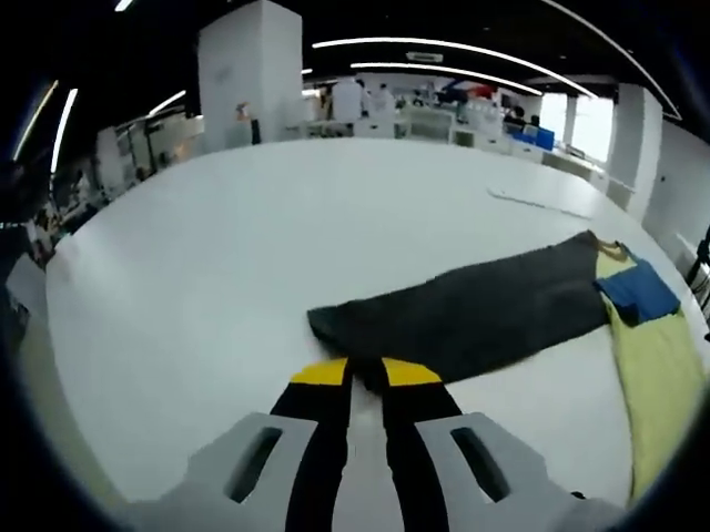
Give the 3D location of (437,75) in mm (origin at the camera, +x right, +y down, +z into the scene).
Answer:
(1950, -4958, 4620)

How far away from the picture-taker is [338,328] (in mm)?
173

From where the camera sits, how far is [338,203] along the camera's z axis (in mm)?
357

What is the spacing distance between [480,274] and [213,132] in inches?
118.33

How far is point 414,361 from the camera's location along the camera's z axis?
15.1 cm

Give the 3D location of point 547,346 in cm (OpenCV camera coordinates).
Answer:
(15.3, 7.1, 14.4)

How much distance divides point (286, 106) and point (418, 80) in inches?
181.54

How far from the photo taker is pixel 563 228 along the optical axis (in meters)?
0.304

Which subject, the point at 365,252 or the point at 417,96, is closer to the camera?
the point at 365,252

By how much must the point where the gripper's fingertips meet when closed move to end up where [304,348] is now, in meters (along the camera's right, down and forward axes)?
(-0.041, 0.013, 0.036)

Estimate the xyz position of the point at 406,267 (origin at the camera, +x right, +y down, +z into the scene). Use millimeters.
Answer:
(41, 6, 231)

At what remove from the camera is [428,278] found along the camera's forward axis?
217 mm

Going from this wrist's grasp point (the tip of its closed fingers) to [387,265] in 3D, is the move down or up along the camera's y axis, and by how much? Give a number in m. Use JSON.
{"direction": "up", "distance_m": 0.047}

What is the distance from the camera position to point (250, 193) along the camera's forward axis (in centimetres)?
42.3

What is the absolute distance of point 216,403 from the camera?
0.384 ft

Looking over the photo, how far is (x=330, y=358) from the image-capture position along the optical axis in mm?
154

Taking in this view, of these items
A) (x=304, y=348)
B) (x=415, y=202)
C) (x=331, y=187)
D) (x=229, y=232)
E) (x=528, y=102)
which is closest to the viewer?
(x=304, y=348)

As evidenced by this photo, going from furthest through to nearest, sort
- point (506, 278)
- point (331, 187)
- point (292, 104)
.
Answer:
point (292, 104) → point (331, 187) → point (506, 278)

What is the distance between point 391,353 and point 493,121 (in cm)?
244.5

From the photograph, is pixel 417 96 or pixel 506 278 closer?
pixel 506 278

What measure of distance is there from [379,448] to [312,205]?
329mm

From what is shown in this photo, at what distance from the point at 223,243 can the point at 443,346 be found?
0.944 feet

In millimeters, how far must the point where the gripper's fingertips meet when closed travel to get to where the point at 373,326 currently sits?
53

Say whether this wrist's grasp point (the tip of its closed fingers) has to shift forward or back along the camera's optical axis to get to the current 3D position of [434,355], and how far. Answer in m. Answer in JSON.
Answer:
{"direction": "forward", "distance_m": 0.029}

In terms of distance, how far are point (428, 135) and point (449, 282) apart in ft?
6.963

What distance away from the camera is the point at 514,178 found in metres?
0.510

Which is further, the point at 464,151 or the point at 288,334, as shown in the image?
the point at 464,151
